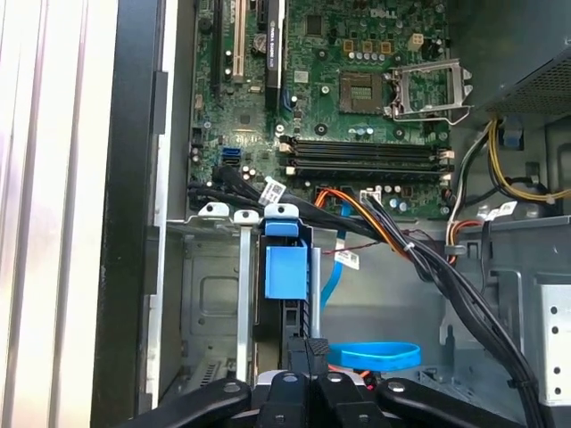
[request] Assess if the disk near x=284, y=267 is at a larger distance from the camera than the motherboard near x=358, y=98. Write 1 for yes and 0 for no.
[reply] 0
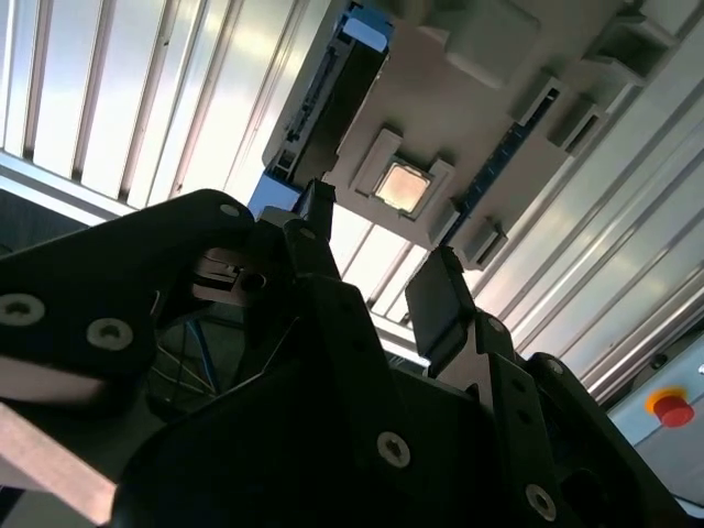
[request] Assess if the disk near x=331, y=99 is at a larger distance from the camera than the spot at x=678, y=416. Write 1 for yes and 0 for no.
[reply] 0
